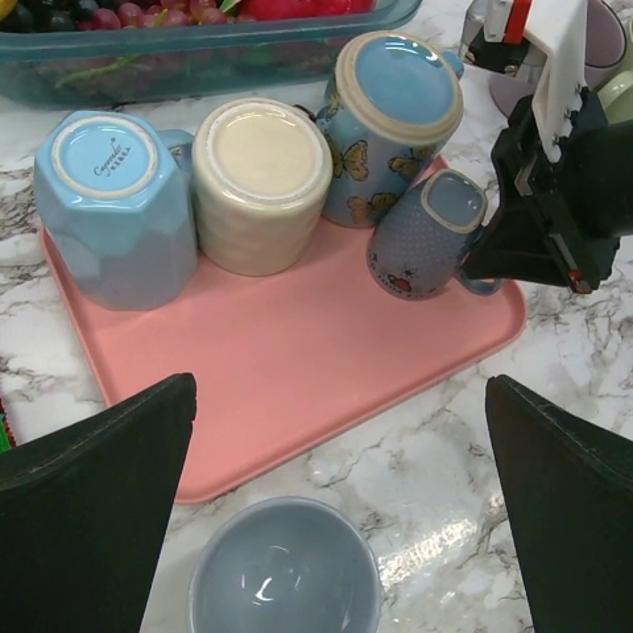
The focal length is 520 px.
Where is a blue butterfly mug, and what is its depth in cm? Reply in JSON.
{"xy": [391, 112], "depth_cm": 30.0}
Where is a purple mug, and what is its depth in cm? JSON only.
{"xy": [604, 29], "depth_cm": 44.4}
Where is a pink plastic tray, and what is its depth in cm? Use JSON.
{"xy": [302, 352], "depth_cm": 36.1}
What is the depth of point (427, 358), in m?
0.385
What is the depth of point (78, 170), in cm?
24.4
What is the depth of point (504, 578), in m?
0.352
